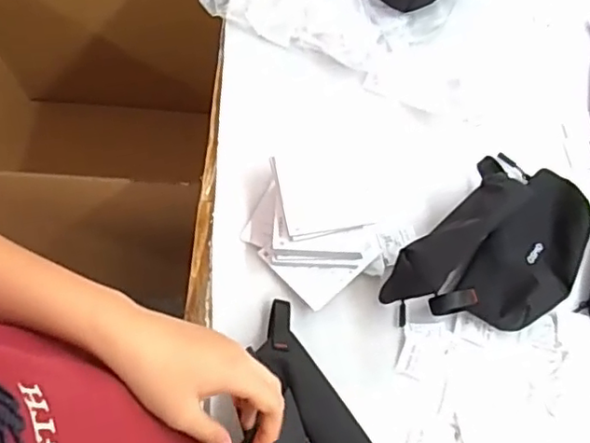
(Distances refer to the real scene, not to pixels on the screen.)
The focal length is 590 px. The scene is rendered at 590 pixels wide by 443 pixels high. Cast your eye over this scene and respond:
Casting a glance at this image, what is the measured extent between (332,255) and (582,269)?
0.272 m

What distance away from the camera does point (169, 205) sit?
86.9 centimetres

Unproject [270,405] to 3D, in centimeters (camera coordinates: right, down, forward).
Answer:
(-1.7, 12.8, 42.5)

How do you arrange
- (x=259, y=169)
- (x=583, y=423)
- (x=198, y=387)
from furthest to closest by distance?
(x=259, y=169), (x=583, y=423), (x=198, y=387)

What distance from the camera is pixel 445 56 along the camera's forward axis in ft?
2.395

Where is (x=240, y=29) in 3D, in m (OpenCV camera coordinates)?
(-0.070, -0.250, 0.758)

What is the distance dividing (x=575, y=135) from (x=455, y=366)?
1.061 ft

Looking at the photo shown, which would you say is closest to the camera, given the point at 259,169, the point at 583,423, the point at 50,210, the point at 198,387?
the point at 198,387

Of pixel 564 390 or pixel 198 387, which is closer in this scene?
pixel 198 387

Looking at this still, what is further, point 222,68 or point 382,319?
point 222,68

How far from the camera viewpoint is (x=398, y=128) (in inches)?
27.76

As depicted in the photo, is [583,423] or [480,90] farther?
[480,90]

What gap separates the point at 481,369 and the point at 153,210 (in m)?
0.510

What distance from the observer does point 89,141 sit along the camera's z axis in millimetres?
1562

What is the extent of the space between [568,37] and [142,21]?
0.844 meters

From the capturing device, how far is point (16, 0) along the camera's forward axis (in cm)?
118.1

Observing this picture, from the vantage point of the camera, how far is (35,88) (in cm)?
145.5

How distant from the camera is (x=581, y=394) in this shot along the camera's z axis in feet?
1.931

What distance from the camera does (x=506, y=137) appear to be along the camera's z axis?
700 millimetres

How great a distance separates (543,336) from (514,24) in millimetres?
400

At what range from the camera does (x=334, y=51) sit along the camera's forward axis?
2.394ft

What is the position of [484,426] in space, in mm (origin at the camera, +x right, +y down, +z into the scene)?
(179, 193, 575)

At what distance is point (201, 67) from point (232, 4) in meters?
0.618
